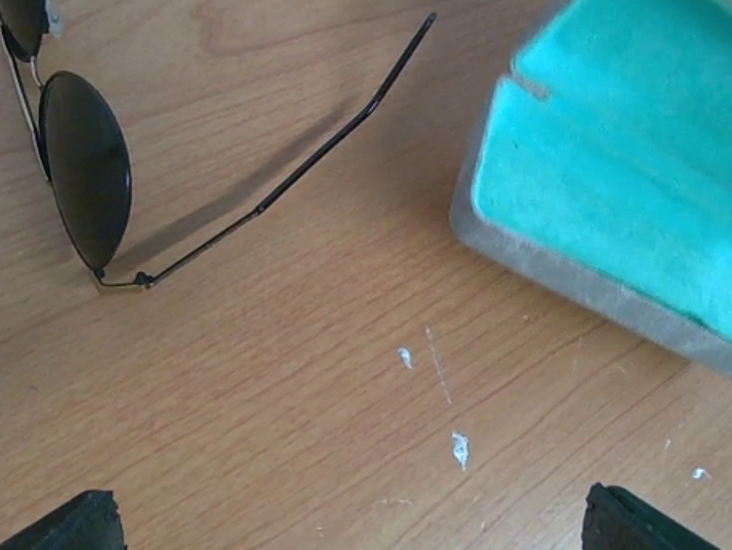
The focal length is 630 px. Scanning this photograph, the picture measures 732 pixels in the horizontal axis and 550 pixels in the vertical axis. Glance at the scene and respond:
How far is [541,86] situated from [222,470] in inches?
6.87

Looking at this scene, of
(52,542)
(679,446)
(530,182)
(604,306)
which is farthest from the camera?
(679,446)

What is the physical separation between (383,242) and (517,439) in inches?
3.52

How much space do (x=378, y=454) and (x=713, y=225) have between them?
0.166 metres

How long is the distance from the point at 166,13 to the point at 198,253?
95 mm

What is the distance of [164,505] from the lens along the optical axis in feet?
0.618

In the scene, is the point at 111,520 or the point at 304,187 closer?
the point at 111,520

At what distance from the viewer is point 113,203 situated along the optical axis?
0.167m

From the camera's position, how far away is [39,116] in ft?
0.643

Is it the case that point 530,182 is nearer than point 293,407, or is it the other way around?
point 293,407

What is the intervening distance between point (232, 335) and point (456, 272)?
0.295 ft

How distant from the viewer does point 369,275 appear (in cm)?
23.3

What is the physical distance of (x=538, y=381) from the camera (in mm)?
245

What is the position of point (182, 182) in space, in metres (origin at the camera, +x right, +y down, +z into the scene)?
(-0.064, -0.032, 0.217)

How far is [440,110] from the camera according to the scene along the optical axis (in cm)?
26.3

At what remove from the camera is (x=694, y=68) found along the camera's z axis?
21.1cm

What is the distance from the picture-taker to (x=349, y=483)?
0.210m

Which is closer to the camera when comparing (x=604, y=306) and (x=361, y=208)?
(x=604, y=306)

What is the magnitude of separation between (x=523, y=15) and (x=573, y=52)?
86mm

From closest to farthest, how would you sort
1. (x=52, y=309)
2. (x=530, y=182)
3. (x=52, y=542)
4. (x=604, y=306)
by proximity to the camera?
(x=52, y=542) → (x=52, y=309) → (x=604, y=306) → (x=530, y=182)

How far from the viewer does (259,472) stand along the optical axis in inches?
7.91

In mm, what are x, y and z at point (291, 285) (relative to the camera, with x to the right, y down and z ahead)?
(-26, 4, 221)

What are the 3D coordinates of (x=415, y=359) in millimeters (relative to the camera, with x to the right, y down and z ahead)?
(18, 31, 230)
